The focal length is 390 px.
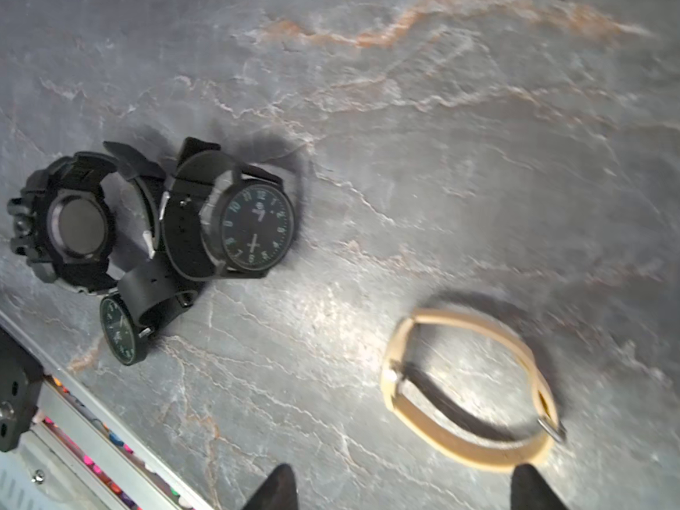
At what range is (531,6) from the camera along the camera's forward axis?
149 millimetres

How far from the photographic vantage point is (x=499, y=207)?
158 mm

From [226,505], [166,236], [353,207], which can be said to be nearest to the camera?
[353,207]

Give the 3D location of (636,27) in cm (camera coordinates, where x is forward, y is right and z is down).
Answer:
(13.2, 11.0, -7.9)

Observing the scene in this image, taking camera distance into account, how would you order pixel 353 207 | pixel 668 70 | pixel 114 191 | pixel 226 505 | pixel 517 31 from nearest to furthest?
pixel 668 70 → pixel 517 31 → pixel 353 207 → pixel 226 505 → pixel 114 191

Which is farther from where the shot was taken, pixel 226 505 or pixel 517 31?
pixel 226 505

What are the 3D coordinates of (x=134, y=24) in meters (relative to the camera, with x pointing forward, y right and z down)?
(0.248, -0.114, -0.122)

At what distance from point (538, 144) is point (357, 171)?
0.081 meters

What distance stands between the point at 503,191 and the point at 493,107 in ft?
0.108

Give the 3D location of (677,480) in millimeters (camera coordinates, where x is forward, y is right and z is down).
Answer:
(131, 131, 82)

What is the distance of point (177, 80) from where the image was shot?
0.775ft

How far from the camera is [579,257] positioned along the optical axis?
14.4cm

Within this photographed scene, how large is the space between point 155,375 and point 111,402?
0.044 metres

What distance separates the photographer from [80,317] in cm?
28.7

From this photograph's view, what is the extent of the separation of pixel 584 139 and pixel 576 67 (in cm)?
2.6

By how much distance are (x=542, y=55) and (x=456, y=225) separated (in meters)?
0.072

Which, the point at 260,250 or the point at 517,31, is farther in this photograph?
the point at 260,250

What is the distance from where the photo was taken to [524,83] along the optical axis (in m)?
0.151

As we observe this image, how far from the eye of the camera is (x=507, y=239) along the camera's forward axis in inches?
6.19

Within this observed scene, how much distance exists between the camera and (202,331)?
0.782 feet

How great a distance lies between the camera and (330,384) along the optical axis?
0.660ft

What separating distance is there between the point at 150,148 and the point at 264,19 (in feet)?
0.321
